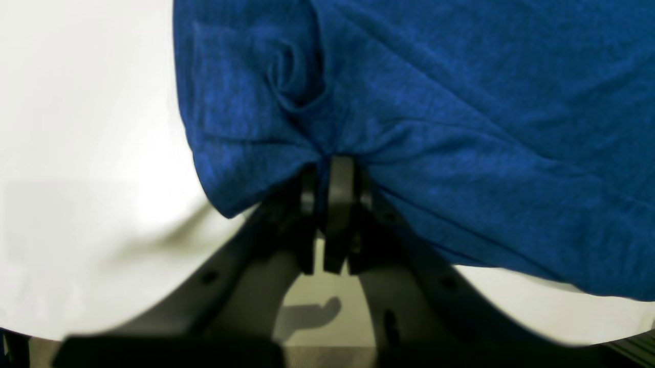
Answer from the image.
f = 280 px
Query: Of the point at (178,297) and the T-shirt seen at (460,128), is the latter farther from the camera? (Y/N)
Result: Y
Query: Please verify whether the lens is less than 200 millimetres from the point at (52,260). (Y/N)
Result: Y
Query: Along the viewing direction, how far away is the point at (37,169)?
Result: I'd estimate 108 millimetres.
Query: From where this photo was taken, how far away is the point at (138,134)?
Result: I'd say 115 millimetres.
Query: Check whether the distance from the camera to the point at (297,105) is below 300 millimetres. (Y/N)
Result: Y
Query: The point at (560,203) — depth?
Result: The point at (560,203) sits about 143 millimetres away.
Query: How far is the point at (518,196) from where the picture was taken?
Result: 137 millimetres, roughly.
